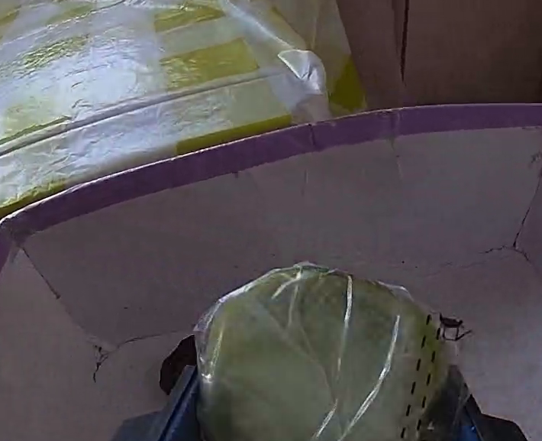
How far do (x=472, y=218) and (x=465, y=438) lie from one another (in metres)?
0.205

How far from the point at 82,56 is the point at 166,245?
197 millimetres

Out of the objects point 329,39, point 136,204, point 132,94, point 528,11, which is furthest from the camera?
point 528,11

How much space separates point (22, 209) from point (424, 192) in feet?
0.668

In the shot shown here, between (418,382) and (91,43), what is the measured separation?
36.2cm

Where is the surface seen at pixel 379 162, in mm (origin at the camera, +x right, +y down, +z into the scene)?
(53, -29, 230)

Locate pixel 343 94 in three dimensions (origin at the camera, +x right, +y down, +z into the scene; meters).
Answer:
(0.073, -0.132, 0.472)

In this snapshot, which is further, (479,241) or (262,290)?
(479,241)

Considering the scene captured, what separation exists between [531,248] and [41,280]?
11.61 inches

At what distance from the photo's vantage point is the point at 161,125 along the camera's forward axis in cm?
23.5

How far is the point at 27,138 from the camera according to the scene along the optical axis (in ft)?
0.814

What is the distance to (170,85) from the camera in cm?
26.9

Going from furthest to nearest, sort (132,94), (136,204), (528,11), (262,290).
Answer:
(528,11) → (132,94) → (136,204) → (262,290)

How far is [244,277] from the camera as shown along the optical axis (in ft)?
0.859

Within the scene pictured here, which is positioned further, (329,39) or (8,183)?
(329,39)

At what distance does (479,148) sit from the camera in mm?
230

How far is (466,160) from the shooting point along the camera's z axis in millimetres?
235

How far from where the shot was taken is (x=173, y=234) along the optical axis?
228 mm

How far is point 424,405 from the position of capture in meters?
0.092

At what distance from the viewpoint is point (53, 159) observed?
0.227 meters

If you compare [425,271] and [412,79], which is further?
[412,79]

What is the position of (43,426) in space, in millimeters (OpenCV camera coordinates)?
(-111, 93, 188)

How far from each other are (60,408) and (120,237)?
0.094 metres
